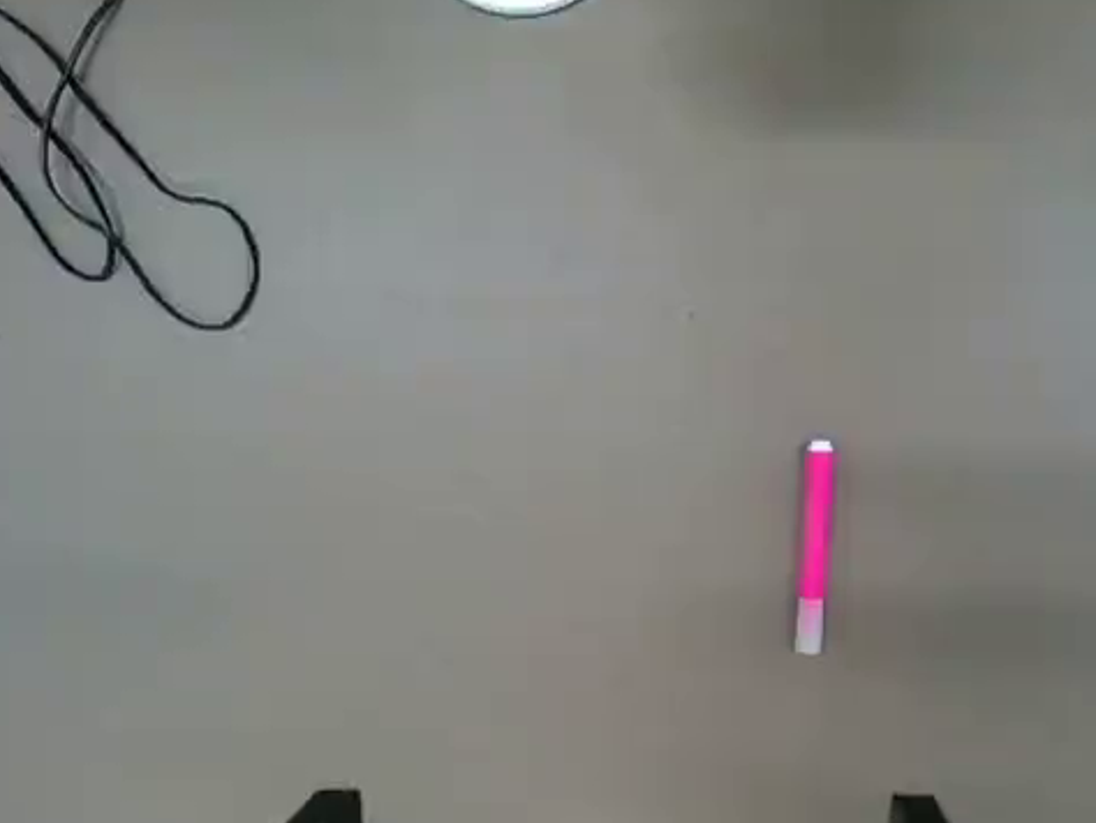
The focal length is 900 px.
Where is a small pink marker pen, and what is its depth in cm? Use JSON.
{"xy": [822, 451], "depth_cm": 53.2}
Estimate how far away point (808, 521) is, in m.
0.540
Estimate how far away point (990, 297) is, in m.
0.528
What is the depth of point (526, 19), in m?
0.513
